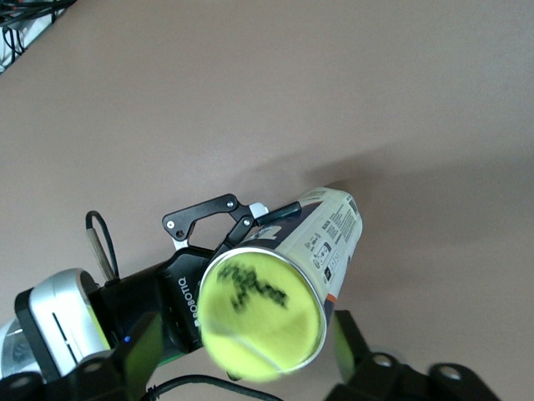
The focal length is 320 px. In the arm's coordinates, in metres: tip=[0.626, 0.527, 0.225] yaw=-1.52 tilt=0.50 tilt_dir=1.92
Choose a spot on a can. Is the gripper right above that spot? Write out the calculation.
Can: pixel (314, 240)
Spot straight below the gripper: (247, 319)
Error right in the picture ≈ 0.024 m
Error up in the picture ≈ 0.036 m
Picture right, in the arm's axes = (cos(yaw), sin(yaw)) = (cos(-1.52), sin(-1.52)) = (0.051, -0.999)
Picture up, in the arm's axes = (-sin(yaw), cos(yaw)) = (0.999, 0.051)
Move = error right · picture right + error up · picture up = 0.024 · (0.051, -0.999) + 0.036 · (0.999, 0.051) = (0.037, -0.022) m
Goal = tip + move = (0.626, 0.527) + (0.037, -0.022) = (0.663, 0.505) m
Distance to move = √(0.037² + (-0.022)²) = 0.043 m
Lined up (within 0.02 m)? 0.043 ≥ 0.02, so no
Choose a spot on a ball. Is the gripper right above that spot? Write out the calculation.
Ball: pixel (260, 322)
Spot straight below the gripper: (247, 319)
Error right in the picture ≈ 0.015 m
Error up in the picture ≈ 0.011 m
Picture right, in the arm's axes = (cos(yaw), sin(yaw)) = (cos(-1.52), sin(-1.52)) = (0.051, -0.999)
Picture up, in the arm's axes = (-sin(yaw), cos(yaw)) = (0.999, 0.051)
Move = error right · picture right + error up · picture up = 0.015 · (0.051, -0.999) + 0.011 · (0.999, 0.051) = (0.012, -0.014) m
Goal = tip + move = (0.626, 0.527) + (0.012, -0.014) = (0.638, 0.513) m
Distance to move = √(0.012² + (-0.014)²) = 0.018 m
Lined up (within 0.02 m)? 0.018 < 0.02, so yes
